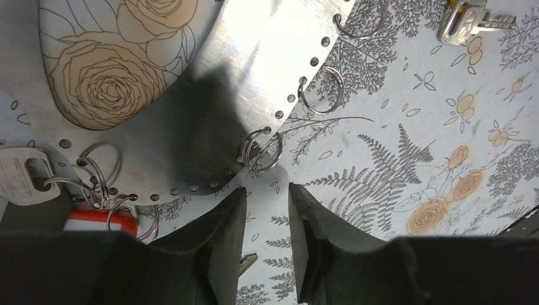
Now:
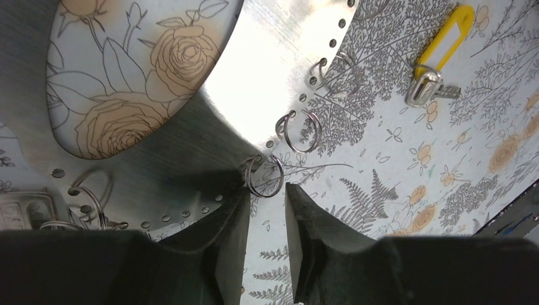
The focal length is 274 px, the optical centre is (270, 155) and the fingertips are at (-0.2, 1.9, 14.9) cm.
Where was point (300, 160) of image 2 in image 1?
[307, 112]
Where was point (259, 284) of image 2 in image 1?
[274, 252]
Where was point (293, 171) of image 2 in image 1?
[300, 125]
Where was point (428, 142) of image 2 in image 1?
[470, 90]
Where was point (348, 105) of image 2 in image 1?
[362, 43]
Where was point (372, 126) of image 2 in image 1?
[395, 70]
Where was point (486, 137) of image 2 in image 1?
out of view
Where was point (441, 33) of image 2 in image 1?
out of view
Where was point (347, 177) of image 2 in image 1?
[368, 133]
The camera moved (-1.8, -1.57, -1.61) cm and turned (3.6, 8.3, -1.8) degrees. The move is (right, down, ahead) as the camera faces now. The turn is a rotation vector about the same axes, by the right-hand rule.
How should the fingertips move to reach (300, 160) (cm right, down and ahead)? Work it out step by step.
In image 1: (307, 112)
Lens distortion: small
With the camera's turn undone = (307, 112) rotated by (-3.6, -8.3, 1.8) degrees = (268, 130)
Disparity in x = 268 − 300 = -32 px
Pixels from centre = 268 − 270 = -2 px
Depth = (focal length × move right − pixels from centre × move ahead) ÷ disparity = (274 × (-1.8) − (-2) × (-1.61)) ÷ (-32) = (-493.2 − 3.22) ÷ (-32) = -496.42 ÷ (-32) = 15.5 cm
Right of the camera = (x − centre x) × depth ÷ focal length = (300 − 270) × 15.5 ÷ 274 = 1.7 cm
Down from the camera = (y − centre y) × depth ÷ focal length = (160 − 155) × 15.5 ÷ 274 = 0.3 cm
Offset = (right, down, depth) − fingertips = (1.7, 0.3, 15.5) − (-0.2, 1.9, 14.9) = (1.9, -1.6, 0.6) cm
Between the fingers? no
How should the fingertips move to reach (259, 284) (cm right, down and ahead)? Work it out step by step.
In image 1: (274, 252)
Lens distortion: small
With the camera's turn undone = (274, 252) rotated by (-3.6, -8.3, 1.8) degrees = (230, 272)
Disparity in x = 230 − 259 = -29 px
Pixels from centre = 230 − 270 = -40 px
Depth = (focal length × move right − pixels from centre × move ahead) ÷ disparity = (274 × (-1.8) − (-40) × (-1.61)) ÷ (-29) = (-493.2 − 64.4) ÷ (-29) = -557.6 ÷ (-29) = 19.2 cm
Right of the camera = (x − centre x) × depth ÷ focal length = (259 − 270) × 19.2 ÷ 274 = -0.8 cm
Down from the camera = (y − centre y) × depth ÷ focal length = (284 − 155) × 19.2 ÷ 274 = 9.0 cm
Offset = (right, down, depth) − fingertips = (-0.8, 9.0, 19.2) − (-0.2, 1.9, 14.9) = (-0.6, 7.1, 4.3) cm
Between the fingers? no
